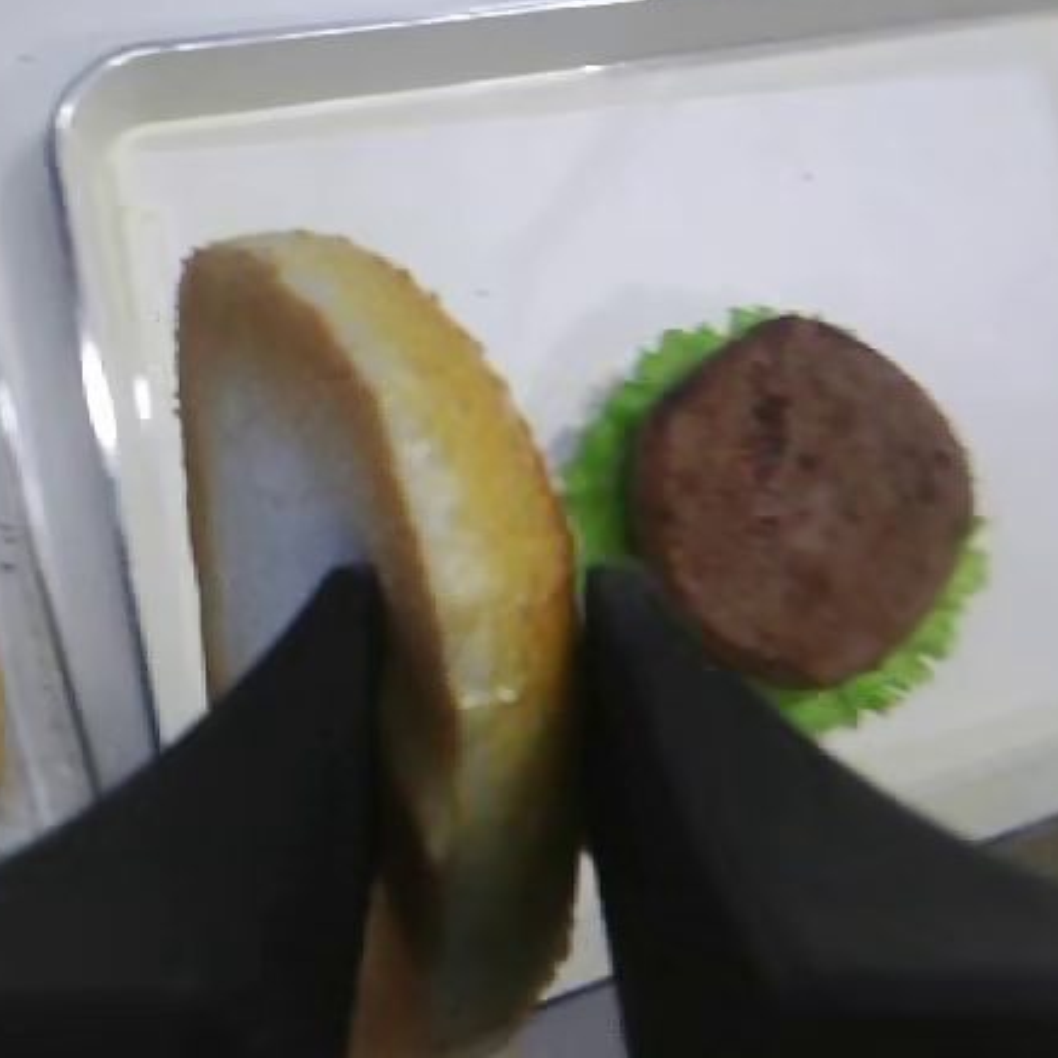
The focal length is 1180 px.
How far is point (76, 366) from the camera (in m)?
0.31
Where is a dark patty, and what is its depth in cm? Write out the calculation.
Location: (800, 475)
Opposite edges: (691, 377), (911, 628)
Size in pixels = sqrt((911 - 691)**2 + (628 - 377)**2) = 334 px
Real size ~ 8.4 cm
Distance from the camera = focal length * real size / size in pixels = 1180 * 8.4 / 334 = 29.7 cm
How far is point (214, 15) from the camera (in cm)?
33.8
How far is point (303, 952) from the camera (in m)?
0.07
